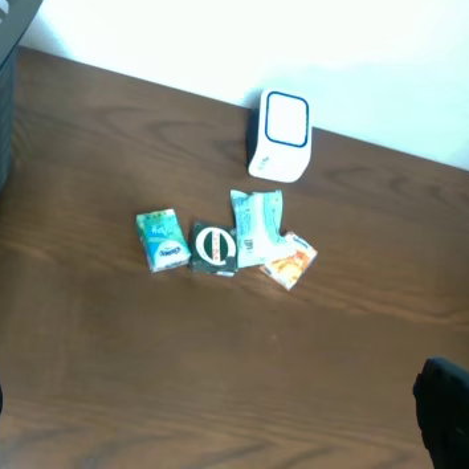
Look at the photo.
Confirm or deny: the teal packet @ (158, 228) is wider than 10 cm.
no
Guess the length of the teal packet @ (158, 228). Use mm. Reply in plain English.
The estimated length of the teal packet @ (158, 228) is 76 mm.
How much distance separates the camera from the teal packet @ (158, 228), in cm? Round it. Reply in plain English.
The camera sees the teal packet @ (158, 228) at a depth of 56 cm.
